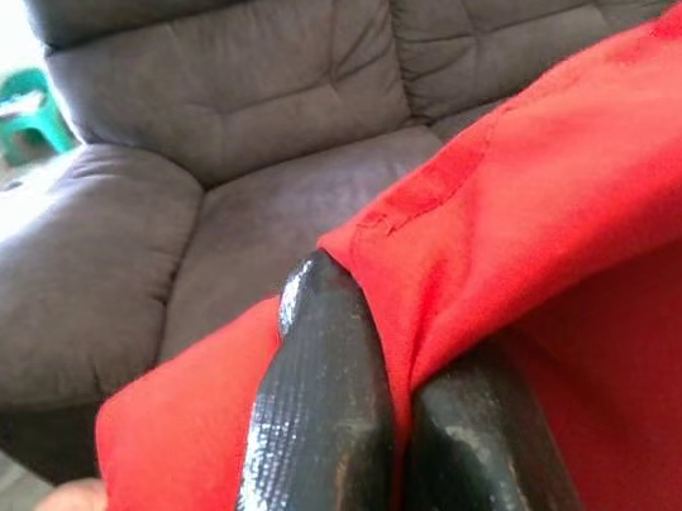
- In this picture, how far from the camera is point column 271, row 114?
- Around 940 mm
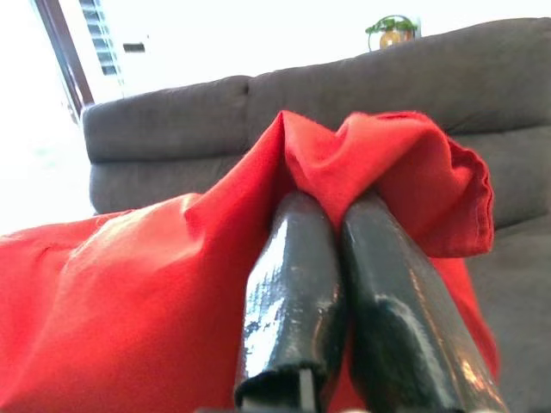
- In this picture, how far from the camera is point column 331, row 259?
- Around 61 mm
